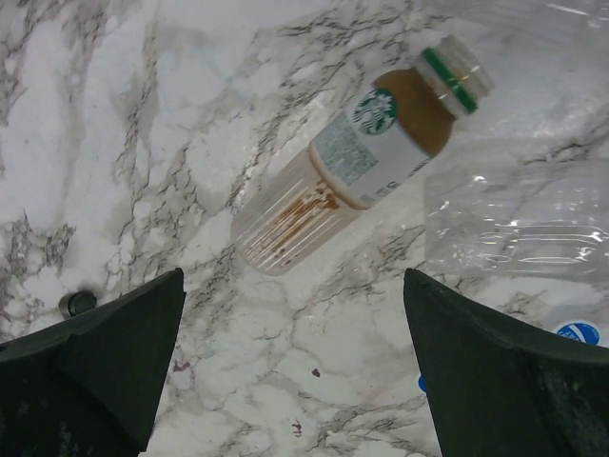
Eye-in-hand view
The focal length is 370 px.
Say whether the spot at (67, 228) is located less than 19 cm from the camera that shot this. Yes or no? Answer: no
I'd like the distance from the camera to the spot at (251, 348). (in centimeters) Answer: 34.3
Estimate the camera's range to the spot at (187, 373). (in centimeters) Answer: 38.3
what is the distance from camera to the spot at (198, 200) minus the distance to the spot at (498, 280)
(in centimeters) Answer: 3.9
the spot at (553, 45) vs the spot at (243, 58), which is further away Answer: spot at (243, 58)
